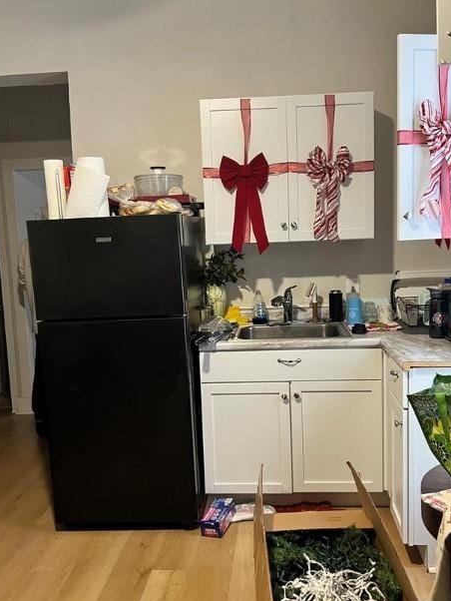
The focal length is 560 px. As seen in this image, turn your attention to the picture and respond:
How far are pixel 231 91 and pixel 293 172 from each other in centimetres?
68

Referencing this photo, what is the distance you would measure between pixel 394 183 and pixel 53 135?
8.84 feet

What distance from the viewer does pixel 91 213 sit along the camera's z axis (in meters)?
2.61

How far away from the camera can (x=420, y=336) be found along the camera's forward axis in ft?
8.68

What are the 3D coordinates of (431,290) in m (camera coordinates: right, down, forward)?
(1.00, -0.05, 2.71)

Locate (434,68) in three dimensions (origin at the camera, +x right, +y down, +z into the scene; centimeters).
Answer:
(93, -103, 248)

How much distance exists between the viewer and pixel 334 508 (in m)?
2.81

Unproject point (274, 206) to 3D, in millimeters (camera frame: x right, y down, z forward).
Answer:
(254, -483, 2881)

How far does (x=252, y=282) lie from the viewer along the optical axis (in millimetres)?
3249

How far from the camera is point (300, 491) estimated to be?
9.06 feet

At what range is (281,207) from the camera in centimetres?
288

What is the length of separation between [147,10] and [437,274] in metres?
2.18

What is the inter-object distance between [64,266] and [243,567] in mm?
1532

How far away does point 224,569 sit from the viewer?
2375 millimetres

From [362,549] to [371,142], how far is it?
191 cm

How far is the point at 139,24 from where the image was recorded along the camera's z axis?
316 cm

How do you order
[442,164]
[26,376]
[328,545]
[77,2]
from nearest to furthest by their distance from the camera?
[328,545] → [442,164] → [77,2] → [26,376]

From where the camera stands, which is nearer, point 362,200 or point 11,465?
point 362,200

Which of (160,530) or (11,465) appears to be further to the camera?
(11,465)

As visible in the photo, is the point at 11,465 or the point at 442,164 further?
the point at 11,465

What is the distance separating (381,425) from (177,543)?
1.10 meters

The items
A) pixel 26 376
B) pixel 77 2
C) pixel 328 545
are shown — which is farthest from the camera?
pixel 26 376

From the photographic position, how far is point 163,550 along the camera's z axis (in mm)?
2553
